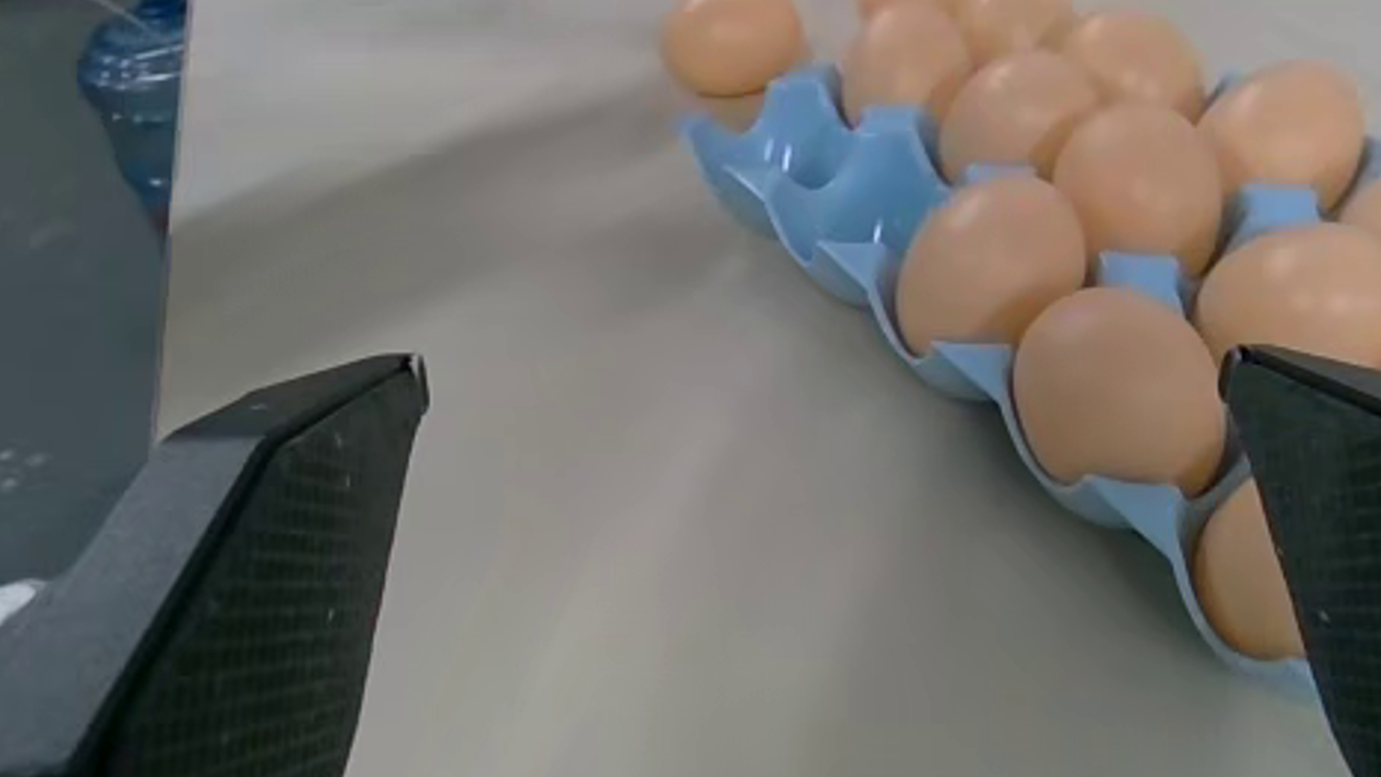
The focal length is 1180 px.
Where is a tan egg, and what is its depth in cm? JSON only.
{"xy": [1115, 378], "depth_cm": 25.0}
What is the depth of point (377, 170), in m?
0.415
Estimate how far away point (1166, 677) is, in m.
0.220
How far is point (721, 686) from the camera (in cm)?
23.2
